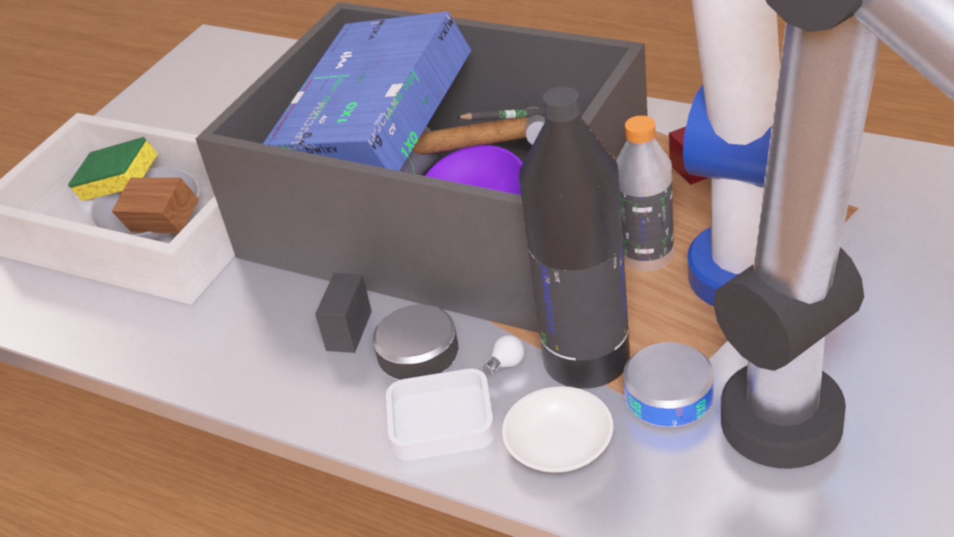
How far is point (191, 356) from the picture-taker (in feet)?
4.25

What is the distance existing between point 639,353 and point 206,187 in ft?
2.09

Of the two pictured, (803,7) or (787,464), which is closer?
(803,7)

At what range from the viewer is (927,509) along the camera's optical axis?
1031mm

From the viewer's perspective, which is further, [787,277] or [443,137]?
[443,137]

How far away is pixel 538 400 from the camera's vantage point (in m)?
1.16

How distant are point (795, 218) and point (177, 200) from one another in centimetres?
74.6

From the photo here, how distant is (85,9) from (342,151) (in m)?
2.75

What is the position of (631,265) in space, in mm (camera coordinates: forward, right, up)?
(1305, 167, 3)

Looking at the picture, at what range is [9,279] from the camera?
1438mm

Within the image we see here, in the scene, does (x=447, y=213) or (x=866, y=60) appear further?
(x=447, y=213)

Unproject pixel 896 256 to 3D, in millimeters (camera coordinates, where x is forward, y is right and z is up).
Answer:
(1272, 441, 13)

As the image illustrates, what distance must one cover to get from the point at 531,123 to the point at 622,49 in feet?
0.43

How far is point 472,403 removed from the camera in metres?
1.19

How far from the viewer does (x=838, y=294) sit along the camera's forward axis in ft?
3.24

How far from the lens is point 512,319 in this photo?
1.26 meters

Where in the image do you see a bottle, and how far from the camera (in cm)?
(575, 247), 106.7 cm

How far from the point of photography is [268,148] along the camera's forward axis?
4.159ft
